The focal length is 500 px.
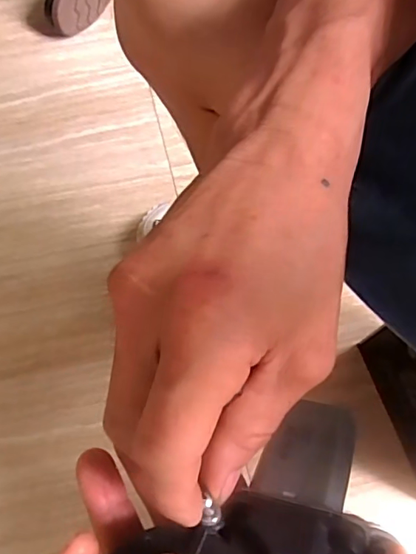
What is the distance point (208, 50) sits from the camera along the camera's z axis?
322 millimetres

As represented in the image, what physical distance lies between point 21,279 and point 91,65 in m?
0.37

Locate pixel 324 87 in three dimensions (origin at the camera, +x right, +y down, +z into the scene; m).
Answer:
(0.040, -0.066, 0.193)

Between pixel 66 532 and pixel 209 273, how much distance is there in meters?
0.56

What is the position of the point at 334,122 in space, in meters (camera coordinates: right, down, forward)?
(0.043, -0.052, 0.188)

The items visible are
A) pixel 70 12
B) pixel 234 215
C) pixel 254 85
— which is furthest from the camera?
pixel 70 12

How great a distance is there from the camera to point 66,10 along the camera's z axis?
80.0 cm

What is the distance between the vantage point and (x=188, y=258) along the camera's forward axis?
5.75 inches

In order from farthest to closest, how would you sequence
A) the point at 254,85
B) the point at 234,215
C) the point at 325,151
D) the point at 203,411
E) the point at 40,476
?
1. the point at 40,476
2. the point at 254,85
3. the point at 325,151
4. the point at 234,215
5. the point at 203,411

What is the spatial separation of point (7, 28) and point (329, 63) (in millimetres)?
815

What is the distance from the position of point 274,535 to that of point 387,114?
28.1 cm

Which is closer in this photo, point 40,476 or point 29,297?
point 40,476

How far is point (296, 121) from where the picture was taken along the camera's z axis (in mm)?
185

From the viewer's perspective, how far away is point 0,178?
0.75m

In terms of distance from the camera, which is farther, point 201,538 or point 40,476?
point 40,476

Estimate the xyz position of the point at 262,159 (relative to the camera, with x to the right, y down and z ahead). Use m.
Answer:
(0.018, -0.039, 0.180)

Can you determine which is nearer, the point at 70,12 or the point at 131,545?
the point at 131,545

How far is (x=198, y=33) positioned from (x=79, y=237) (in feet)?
1.53

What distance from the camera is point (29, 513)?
570mm

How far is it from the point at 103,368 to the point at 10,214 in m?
0.28

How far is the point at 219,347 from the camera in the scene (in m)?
0.13

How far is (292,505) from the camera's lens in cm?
17.5

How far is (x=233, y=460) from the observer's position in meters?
0.17
